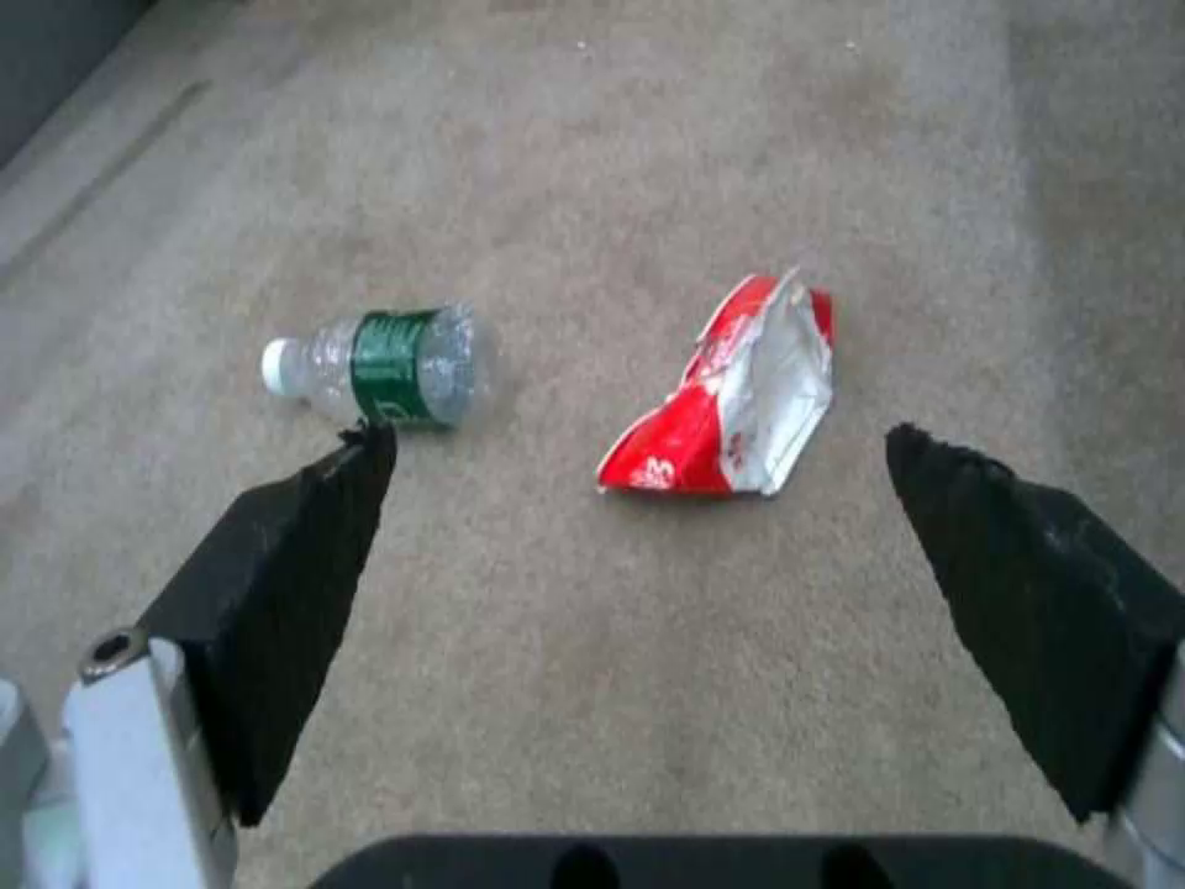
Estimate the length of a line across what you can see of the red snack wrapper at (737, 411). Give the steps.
Physical span: about 13.5 cm
Edges: (677, 492), (827, 294)
Apparent span = sqrt((827 - 677)^2 + (492 - 294)^2) = 248 px
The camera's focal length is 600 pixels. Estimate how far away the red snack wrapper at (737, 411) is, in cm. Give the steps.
Distance from the camera = focal length * physical span / apparent span = 600 * 13.5 / 248 = 32.7 cm
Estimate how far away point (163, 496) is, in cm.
43.6
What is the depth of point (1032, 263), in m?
0.396
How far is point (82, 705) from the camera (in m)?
0.064
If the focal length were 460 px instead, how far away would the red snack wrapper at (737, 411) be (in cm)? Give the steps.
Distance from the camera = focal length * physical span / apparent span = 460 * 13.5 / 248 = 25.0 cm
